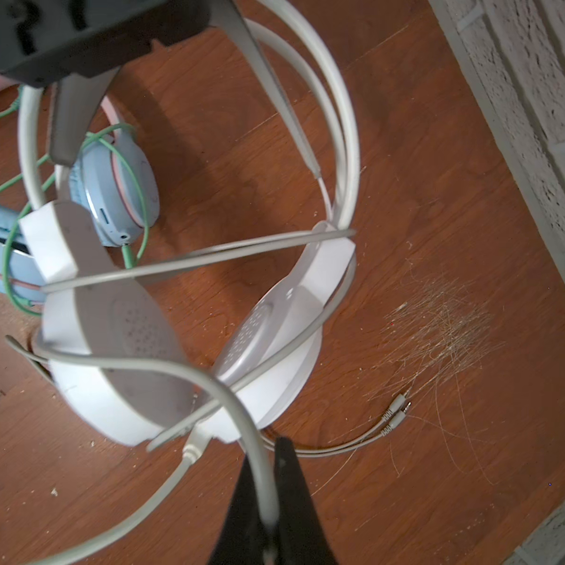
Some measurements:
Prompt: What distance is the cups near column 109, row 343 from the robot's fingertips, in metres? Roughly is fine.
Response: 0.10 metres from the fingertips.

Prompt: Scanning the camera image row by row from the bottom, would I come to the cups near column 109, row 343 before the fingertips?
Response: No.

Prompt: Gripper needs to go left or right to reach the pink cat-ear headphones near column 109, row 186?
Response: Left for the pink cat-ear headphones near column 109, row 186.

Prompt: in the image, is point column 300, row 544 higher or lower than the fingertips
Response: Point column 300, row 544 is lower in the image.

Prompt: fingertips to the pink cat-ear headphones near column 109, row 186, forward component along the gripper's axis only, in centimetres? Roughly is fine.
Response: 18 centimetres ahead.

